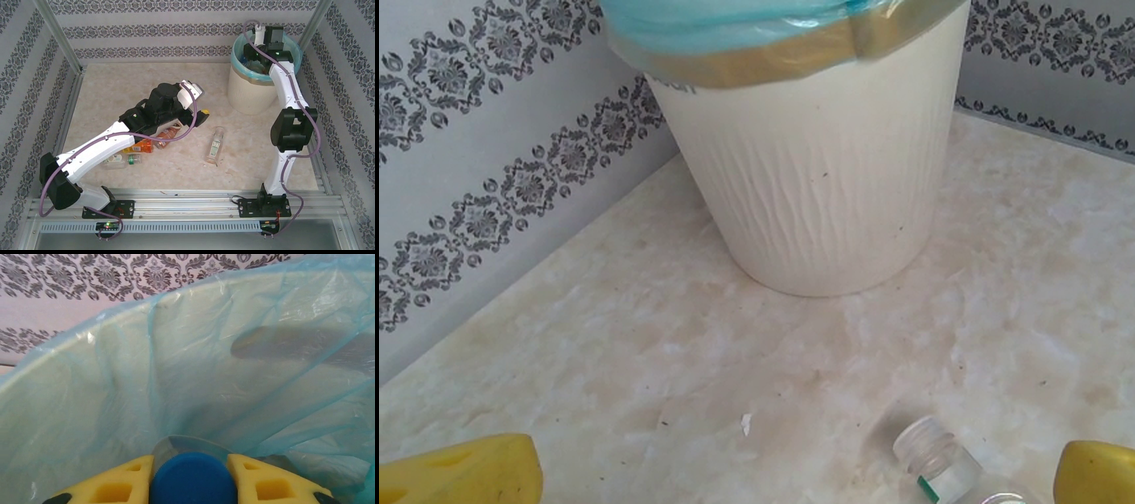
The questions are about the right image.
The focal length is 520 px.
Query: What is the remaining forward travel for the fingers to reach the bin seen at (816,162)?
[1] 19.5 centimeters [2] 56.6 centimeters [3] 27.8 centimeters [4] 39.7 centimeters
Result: 3
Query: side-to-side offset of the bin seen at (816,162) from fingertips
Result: 1.2 centimeters to the right
